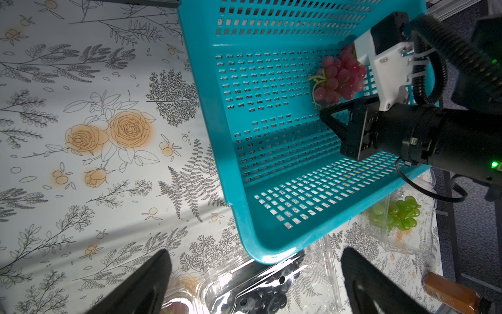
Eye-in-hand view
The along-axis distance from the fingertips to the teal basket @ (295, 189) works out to 12.6 cm.
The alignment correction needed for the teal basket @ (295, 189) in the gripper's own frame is 5.5 cm to the right and 5.2 cm down.
